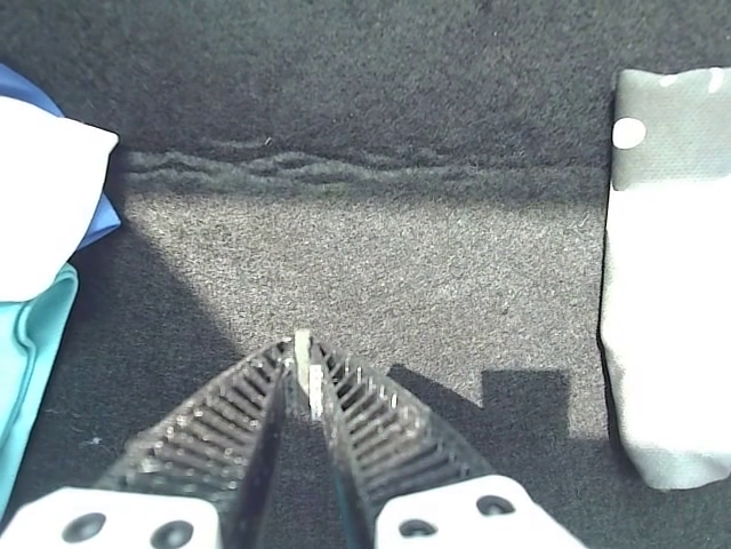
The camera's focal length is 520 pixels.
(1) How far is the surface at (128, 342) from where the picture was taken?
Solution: About 8.1 inches.
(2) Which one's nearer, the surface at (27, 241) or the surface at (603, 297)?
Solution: The surface at (27, 241).
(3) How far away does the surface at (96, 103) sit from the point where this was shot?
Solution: About 7.2 inches.
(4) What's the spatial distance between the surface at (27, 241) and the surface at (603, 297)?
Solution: About 8.1 inches.
